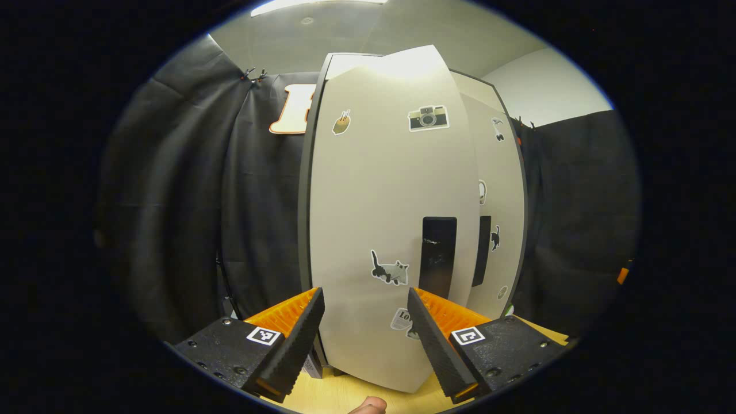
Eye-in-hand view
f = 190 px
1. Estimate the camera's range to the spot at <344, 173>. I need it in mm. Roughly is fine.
257 millimetres
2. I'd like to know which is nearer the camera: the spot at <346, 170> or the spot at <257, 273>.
the spot at <346, 170>
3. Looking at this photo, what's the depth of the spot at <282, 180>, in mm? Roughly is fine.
657 millimetres
